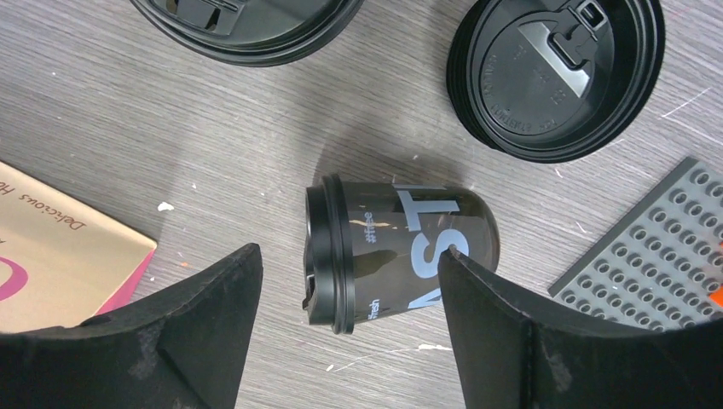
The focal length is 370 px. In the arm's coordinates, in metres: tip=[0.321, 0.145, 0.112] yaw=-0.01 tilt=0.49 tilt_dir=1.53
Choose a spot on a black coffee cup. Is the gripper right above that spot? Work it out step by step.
Black coffee cup: pixel (383, 227)
Where the gripper would land: (349, 240)
Offset right in the image ≈ 0.015 m
Offset up in the image ≈ 0.001 m
Image right, in the arm's axes = (cos(yaw), sin(yaw)) = (cos(-0.01), sin(-0.01)) = (1.000, -0.010)
Image up, in the arm's axes = (-sin(yaw), cos(yaw)) = (0.010, 1.000)
Move = offset right * image right + offset up * image up = 0.015 * (1.000, -0.010) + 0.001 * (0.010, 1.000) = (0.015, 0.001) m
New position = tip + move = (0.321, 0.145) + (0.015, 0.001) = (0.336, 0.146) m
Length of the move = sqrt(0.015^2 + 0.001^2) = 0.015 m
Lined up (within 0.02 m)? 0.015 < 0.02, so yes
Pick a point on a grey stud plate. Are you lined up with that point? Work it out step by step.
Grey stud plate: pixel (641, 283)
Where the gripper would land: (349, 240)
Offset right in the image ≈ 0.216 m
Offset up in the image ≈ -0.079 m
Image right, in the arm's axes = (cos(yaw), sin(yaw)) = (cos(-0.01), sin(-0.01)) = (1.000, -0.010)
Image up, in the arm's axes = (-sin(yaw), cos(yaw)) = (0.010, 1.000)
Move = offset right * image right + offset up * image up = 0.216 * (1.000, -0.010) + (-0.079) * (0.010, 1.000) = (0.215, -0.081) m
New position = tip + move = (0.321, 0.145) + (0.215, -0.081) = (0.536, 0.064) m
Length of the move = sqrt(0.215^2 + (-0.081)^2) = 0.230 m
Lined up (within 0.02 m)? 0.230 >= 0.02, so no
